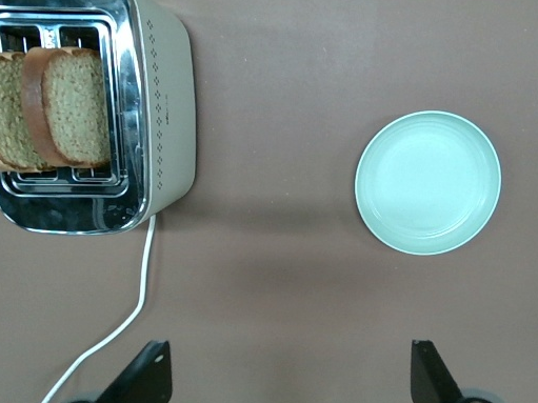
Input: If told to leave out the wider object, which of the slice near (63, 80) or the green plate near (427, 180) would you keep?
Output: the slice
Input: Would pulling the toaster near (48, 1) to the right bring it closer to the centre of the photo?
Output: yes
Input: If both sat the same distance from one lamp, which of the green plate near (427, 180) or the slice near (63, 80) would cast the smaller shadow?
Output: the slice
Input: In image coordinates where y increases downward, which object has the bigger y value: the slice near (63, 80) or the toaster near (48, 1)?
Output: the slice
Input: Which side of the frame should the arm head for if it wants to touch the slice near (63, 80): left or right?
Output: left
